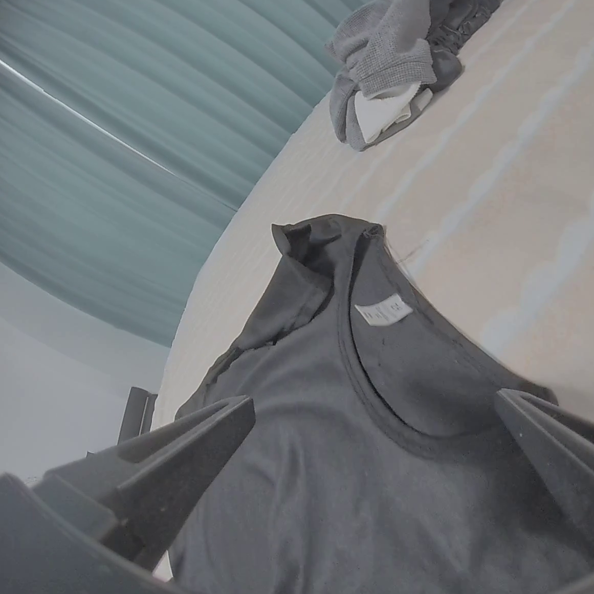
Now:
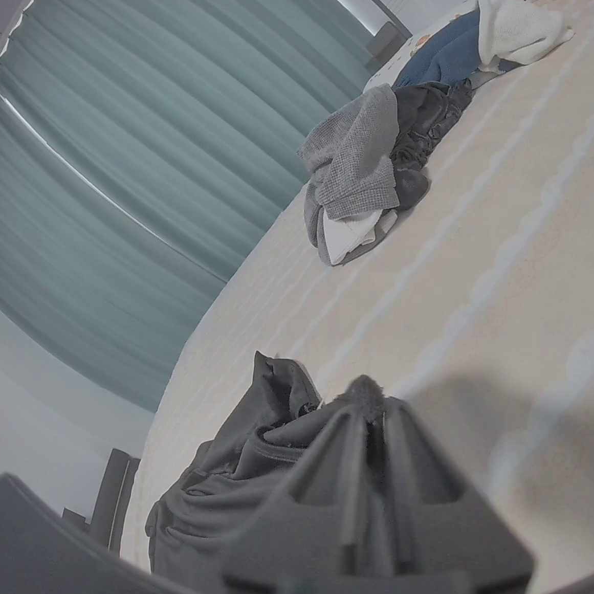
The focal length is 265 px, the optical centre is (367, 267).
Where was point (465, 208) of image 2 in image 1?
[503, 77]
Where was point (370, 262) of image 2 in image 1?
[405, 136]
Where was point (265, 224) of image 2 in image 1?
[278, 146]
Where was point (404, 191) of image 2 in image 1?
[440, 69]
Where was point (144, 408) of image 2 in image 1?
[160, 343]
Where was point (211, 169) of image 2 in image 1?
[218, 97]
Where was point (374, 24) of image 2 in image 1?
out of view
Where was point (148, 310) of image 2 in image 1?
[160, 246]
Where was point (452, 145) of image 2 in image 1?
[484, 38]
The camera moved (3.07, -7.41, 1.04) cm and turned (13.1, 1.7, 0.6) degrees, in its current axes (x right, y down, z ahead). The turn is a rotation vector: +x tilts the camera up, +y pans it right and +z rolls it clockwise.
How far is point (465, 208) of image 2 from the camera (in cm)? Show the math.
Same point in image 1: (503, 77)
Lens distortion: too large to triangulate
Depth by eye ≈ 22.0 cm
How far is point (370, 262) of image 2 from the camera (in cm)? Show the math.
Same point in image 1: (405, 136)
Lens distortion: too large to triangulate
Depth by eye ≈ 28.7 cm
